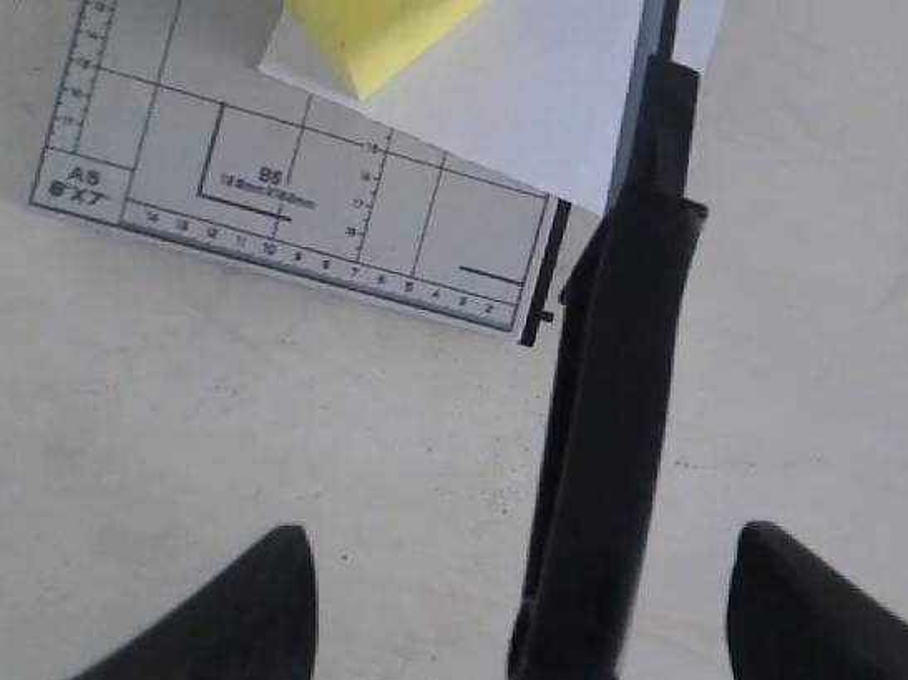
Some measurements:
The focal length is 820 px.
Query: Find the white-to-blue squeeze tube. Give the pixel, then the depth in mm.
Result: I don't see any white-to-blue squeeze tube in this image.
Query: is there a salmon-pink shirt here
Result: No
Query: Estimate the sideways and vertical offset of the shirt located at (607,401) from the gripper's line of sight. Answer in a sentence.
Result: This photo doesn't show any shirt.
